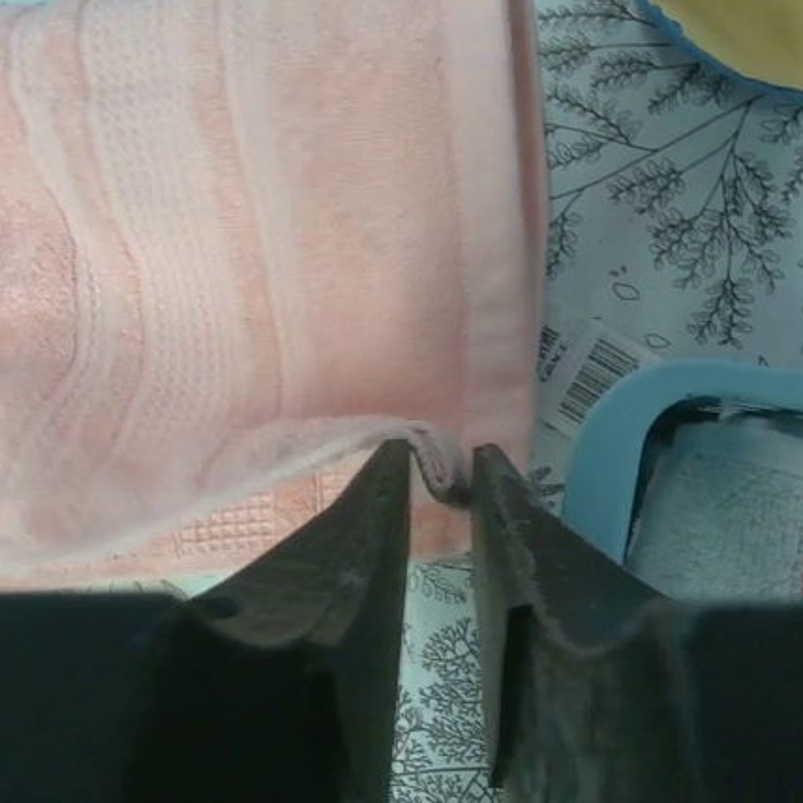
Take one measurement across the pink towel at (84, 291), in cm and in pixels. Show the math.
Physical size ≈ 15.4 cm
Edge pixels: (57, 1), (111, 574)
Size in pixels = √((111 − 57)² + (574 − 1)²) = 576 px
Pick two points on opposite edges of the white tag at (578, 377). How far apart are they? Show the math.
Physical size ≈ 2.9 cm
Edge pixels: (552, 426), (605, 329)
Size in pixels = √((605 − 552)² + (426 − 329)²) = 111 px
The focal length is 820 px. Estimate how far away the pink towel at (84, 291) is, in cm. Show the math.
Depth = focal length × physical size ÷ size in pixels = 820 × 15.4 ÷ 576 = 21.9 cm
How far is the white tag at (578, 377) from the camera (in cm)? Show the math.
Depth = focal length × physical size ÷ size in pixels = 820 × 2.9 ÷ 111 = 21.4 cm
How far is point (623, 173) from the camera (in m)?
0.215
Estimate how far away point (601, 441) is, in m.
0.139
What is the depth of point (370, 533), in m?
0.099
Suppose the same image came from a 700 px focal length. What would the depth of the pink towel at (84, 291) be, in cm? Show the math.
Depth = focal length × physical size ÷ size in pixels = 700 × 15.4 ÷ 576 = 18.7 cm
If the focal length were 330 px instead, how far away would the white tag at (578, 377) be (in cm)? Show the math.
Depth = focal length × physical size ÷ size in pixels = 330 × 2.9 ÷ 111 = 8.6 cm
